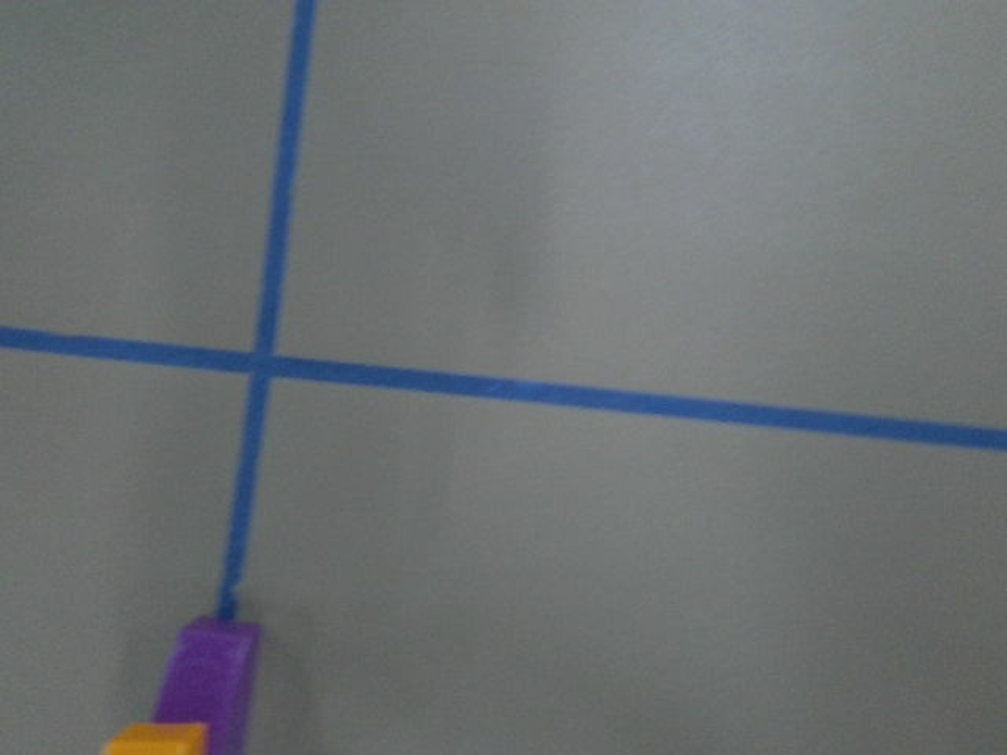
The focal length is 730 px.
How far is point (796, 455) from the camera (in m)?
0.33
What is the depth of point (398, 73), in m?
0.34
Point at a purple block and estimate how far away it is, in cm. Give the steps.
Location: (211, 669)
Endpoints: (166, 678), (250, 692)
Apparent size = sqrt((250 - 166)^2 + (692 - 678)^2) = 85 px
True size ≈ 3.4 cm
Distance = focal length * true size / apparent size = 730 * 3.4 / 85 = 29.2 cm
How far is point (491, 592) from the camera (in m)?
0.33
